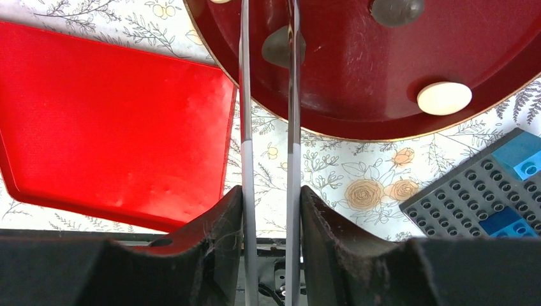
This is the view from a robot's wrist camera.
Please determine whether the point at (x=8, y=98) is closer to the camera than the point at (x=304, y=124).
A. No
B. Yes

A

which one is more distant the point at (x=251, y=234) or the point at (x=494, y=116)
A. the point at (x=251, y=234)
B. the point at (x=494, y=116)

B

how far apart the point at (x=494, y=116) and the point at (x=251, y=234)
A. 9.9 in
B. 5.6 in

A

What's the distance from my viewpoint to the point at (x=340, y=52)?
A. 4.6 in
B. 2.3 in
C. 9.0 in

C

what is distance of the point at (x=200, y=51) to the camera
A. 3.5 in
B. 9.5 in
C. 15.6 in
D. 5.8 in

B

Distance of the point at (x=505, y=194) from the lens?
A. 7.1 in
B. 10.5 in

B

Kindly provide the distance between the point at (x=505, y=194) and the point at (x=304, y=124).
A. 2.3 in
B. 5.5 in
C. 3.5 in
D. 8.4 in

D

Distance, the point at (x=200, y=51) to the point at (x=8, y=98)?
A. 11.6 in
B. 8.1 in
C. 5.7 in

B

